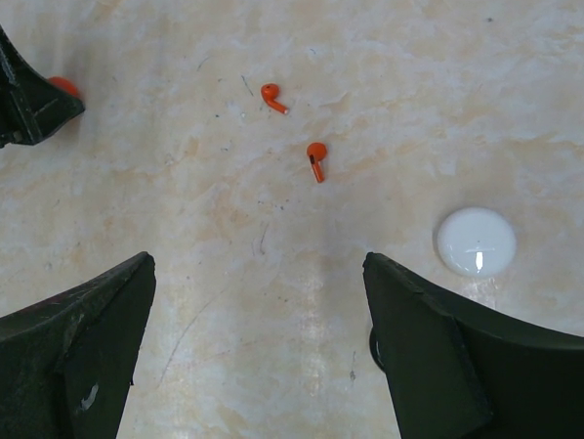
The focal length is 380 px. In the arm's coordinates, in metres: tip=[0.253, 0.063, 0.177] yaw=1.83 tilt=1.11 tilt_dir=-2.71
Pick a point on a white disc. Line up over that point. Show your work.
White disc: at (477, 241)
Where the gripper would land: (329, 274)
Gap right in the picture ≈ 0.105 m
Gap up in the picture ≈ 0.022 m
Picture right, in the arm's axes = (cos(yaw), sin(yaw)) = (cos(1.83), sin(1.83)) = (-0.256, 0.967)
Picture up, in the arm's axes = (-sin(yaw), cos(yaw)) = (-0.967, -0.256)
Move = gap right · picture right + gap up · picture up = 0.105 · (-0.256, 0.967) + 0.022 · (-0.967, -0.256) = (-0.048, 0.096) m
Target = tip + move = (0.253, 0.063) + (-0.048, 0.096) = (0.205, 0.159) m
Length of the move = √((-0.048)² + 0.096²) = 0.107 m
Lined up to begin with (within 0.02 m)? 0.107 ≥ 0.02, so no
